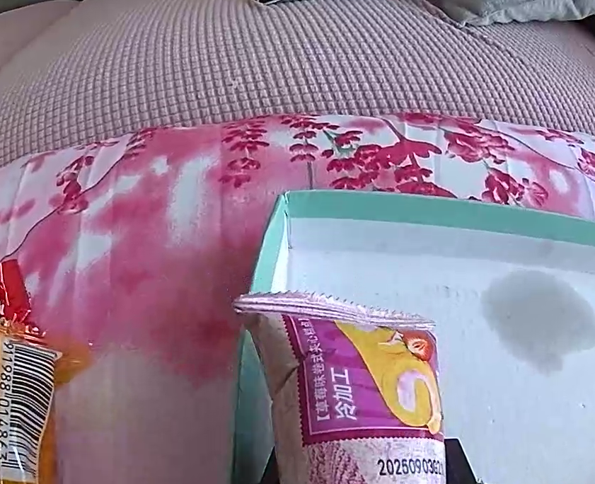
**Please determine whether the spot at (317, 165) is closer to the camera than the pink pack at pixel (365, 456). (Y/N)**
N

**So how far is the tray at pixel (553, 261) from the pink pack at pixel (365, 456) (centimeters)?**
14.2cm

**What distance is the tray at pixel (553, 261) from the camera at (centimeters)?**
17.2cm

